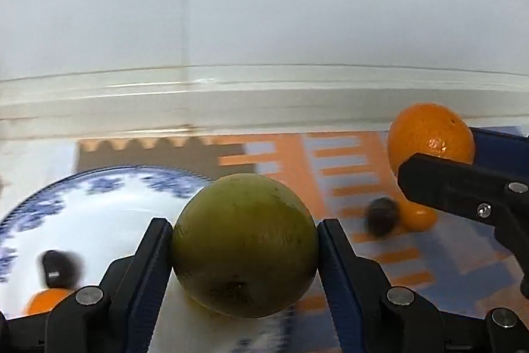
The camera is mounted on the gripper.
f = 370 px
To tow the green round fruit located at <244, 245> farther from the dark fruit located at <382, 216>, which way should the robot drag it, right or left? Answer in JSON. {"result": "left"}
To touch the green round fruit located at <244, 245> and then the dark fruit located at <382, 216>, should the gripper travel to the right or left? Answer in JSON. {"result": "right"}
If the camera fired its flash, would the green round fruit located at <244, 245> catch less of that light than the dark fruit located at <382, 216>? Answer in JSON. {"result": "no"}
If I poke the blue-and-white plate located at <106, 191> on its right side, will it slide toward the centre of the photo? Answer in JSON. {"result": "no"}
